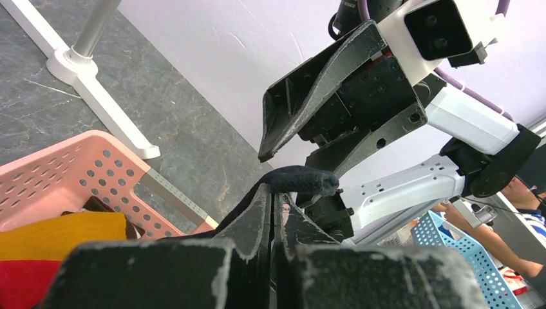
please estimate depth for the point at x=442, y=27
Its depth is about 19.2 cm.

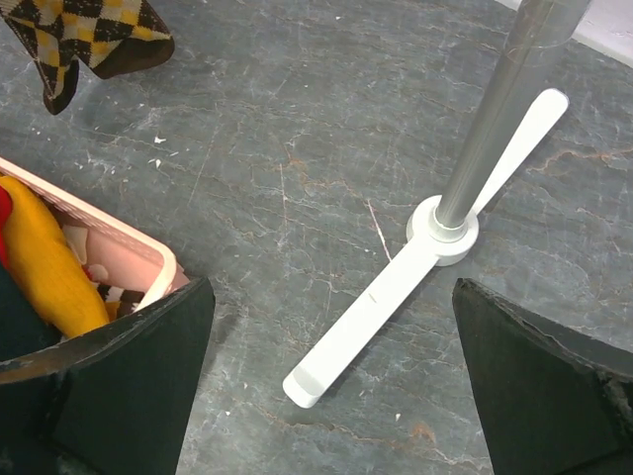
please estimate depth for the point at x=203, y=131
Its depth is about 42.5 cm.

